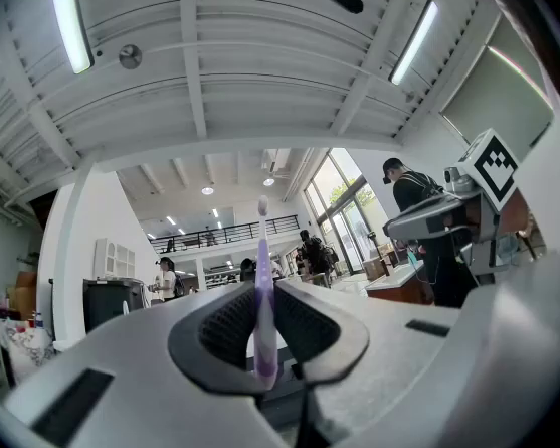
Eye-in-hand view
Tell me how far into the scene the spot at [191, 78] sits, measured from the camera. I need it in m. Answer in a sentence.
From the lens, the spot at [191, 78] is about 0.819 m away.
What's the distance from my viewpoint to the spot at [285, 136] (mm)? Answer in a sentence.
Measured from the camera, the spot at [285, 136] is 1753 mm away.
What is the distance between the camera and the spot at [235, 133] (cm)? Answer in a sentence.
Measured from the camera, the spot at [235, 133] is 156.3 cm away.
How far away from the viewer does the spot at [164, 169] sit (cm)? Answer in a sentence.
From the viewpoint of this photo, the spot at [164, 169] is 527.4 cm away.
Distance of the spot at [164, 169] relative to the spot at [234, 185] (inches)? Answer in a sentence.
Measured point to point, the spot at [234, 185] and the spot at [164, 169] are 143.2 in apart.
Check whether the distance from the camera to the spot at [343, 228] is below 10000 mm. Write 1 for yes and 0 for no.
1
